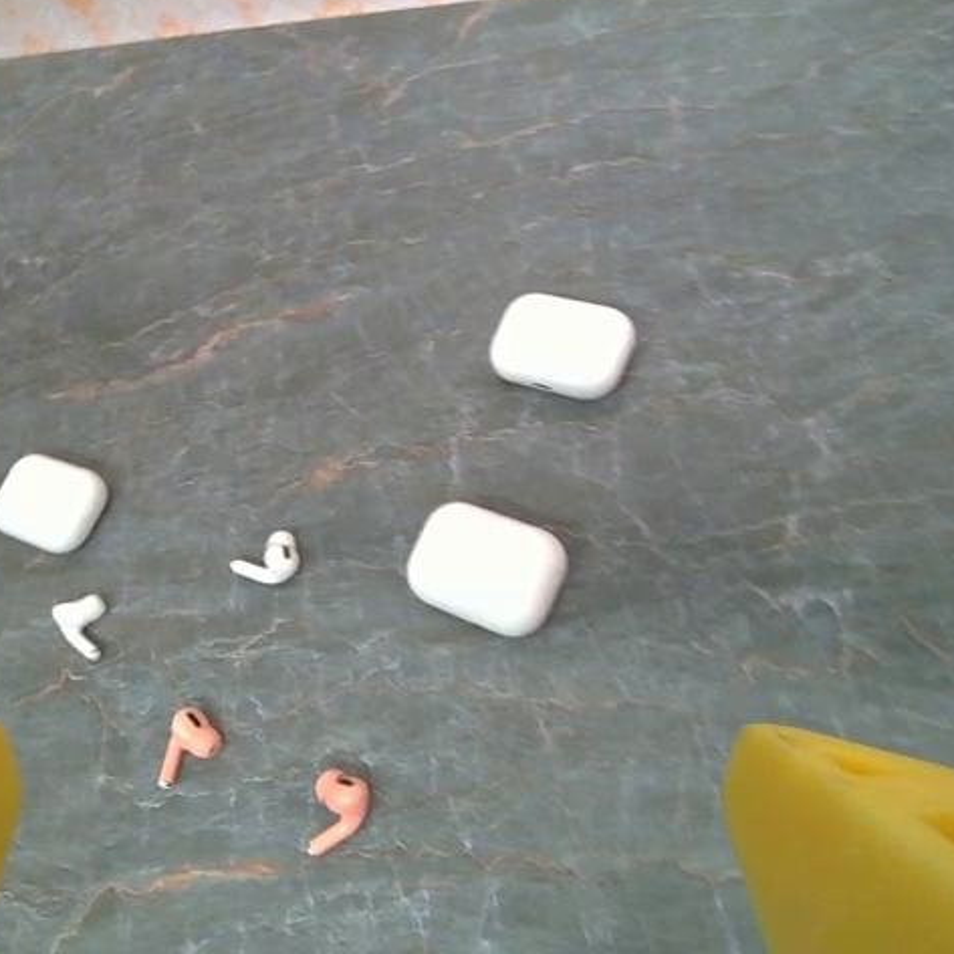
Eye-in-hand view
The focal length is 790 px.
Along the horizontal axis of the image, is the white earbud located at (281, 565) left or right of the white charging case located at (491, 569)?
left
Is the white charging case located at (491, 569) too wide for the fingers, given they open to 4.7 inches?
no
